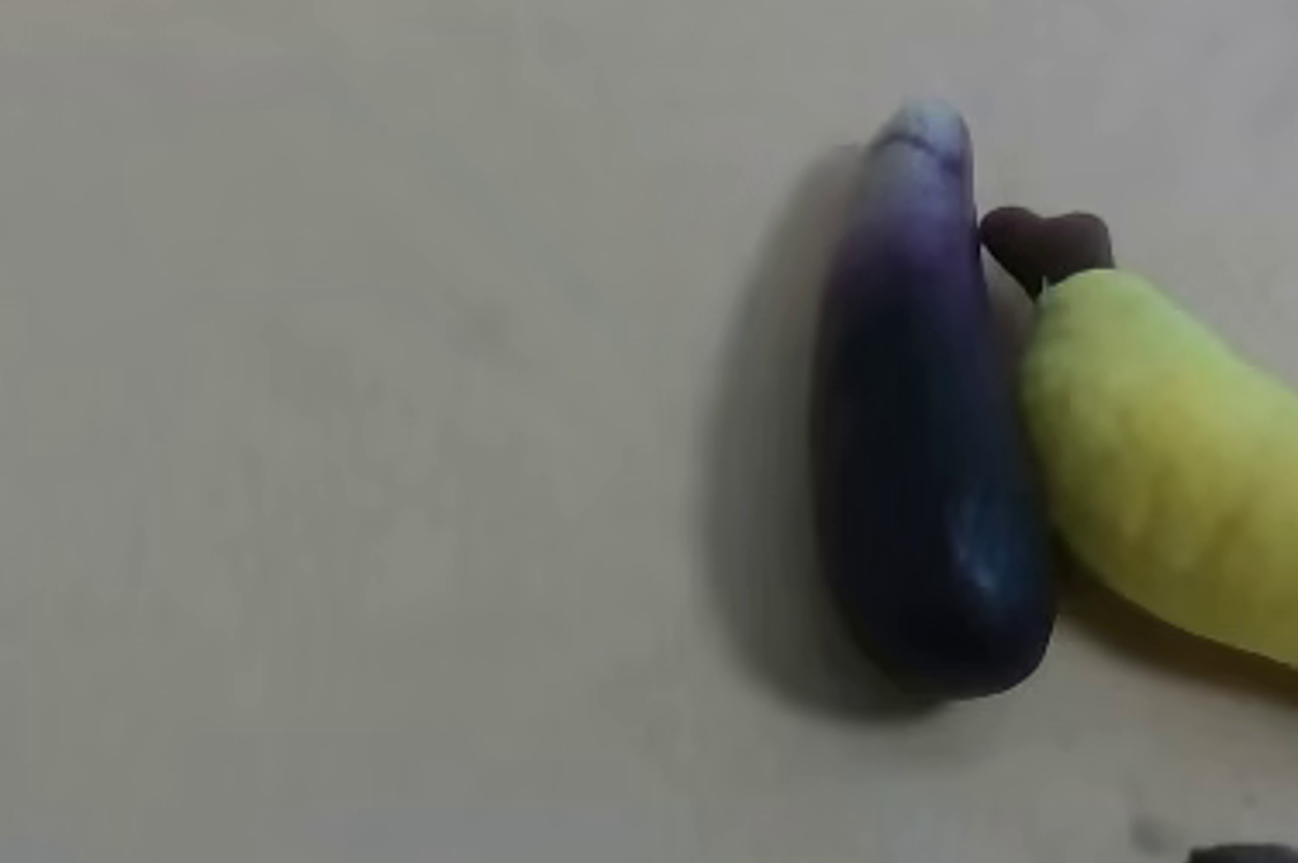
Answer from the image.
Question: Ignore everything else; how wide is the eggplant (centimetres)?
Answer: 4.0

